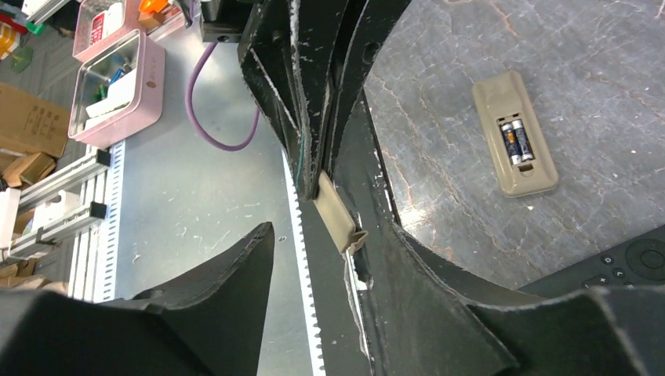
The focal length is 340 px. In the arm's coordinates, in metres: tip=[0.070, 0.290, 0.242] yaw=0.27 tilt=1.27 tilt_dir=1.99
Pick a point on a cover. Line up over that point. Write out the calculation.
Cover: pixel (336, 213)
Where the gripper would land: (339, 233)
Gap right in the picture ≈ -0.001 m
Gap up in the picture ≈ 0.010 m
Picture right, in the arm's axes = (cos(yaw), sin(yaw)) = (cos(0.27), sin(0.27)) = (0.964, 0.267)
Picture up, in the arm's axes = (-sin(yaw), cos(yaw)) = (-0.267, 0.964)
Move = gap right × picture right + gap up × picture up = -0.001 × (0.964, 0.267) + 0.010 × (-0.267, 0.964) = (-0.004, 0.009) m
Goal = tip + move = (0.070, 0.290) + (-0.004, 0.009) = (0.066, 0.299) m
Distance to move = √((-0.004)² + 0.009²) = 0.010 m
Lined up before the move (within 0.02 m)? 0.010 < 0.02, so yes
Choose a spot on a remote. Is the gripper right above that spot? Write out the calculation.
Remote: pixel (526, 176)
Where the gripper would land: (339, 233)
Gap right in the picture ≈ 0.106 m
Gap up in the picture ≈ 0.083 m
Picture right, in the arm's axes = (cos(yaw), sin(yaw)) = (cos(0.27), sin(0.27)) = (0.964, 0.267)
Picture up, in the arm's axes = (-sin(yaw), cos(yaw)) = (-0.267, 0.964)
Move = gap right × picture right + gap up × picture up = 0.106 × (0.964, 0.267) + 0.083 × (-0.267, 0.964) = (0.080, 0.108) m
Goal = tip + move = (0.070, 0.290) + (0.080, 0.108) = (0.150, 0.398) m
Distance to move = √(0.080² + 0.108²) = 0.134 m
Lined up (within 0.02 m)? 0.134 ≥ 0.02, so no
